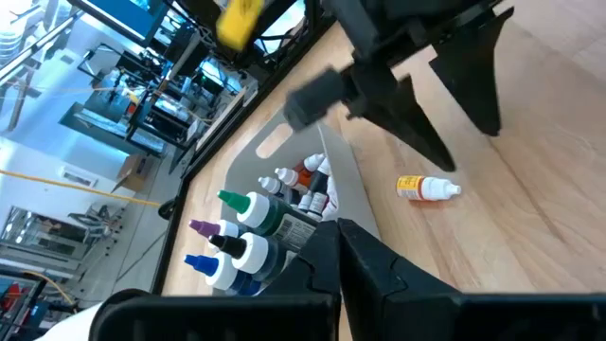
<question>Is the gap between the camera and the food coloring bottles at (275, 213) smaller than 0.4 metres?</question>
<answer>yes</answer>
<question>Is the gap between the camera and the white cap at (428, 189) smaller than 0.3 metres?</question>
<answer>yes</answer>
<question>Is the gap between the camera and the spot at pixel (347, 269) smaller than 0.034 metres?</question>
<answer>no</answer>
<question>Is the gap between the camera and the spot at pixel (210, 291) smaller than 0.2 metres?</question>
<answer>no</answer>
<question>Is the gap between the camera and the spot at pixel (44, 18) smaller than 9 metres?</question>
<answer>yes</answer>
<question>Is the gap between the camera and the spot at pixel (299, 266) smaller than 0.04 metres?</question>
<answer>no</answer>
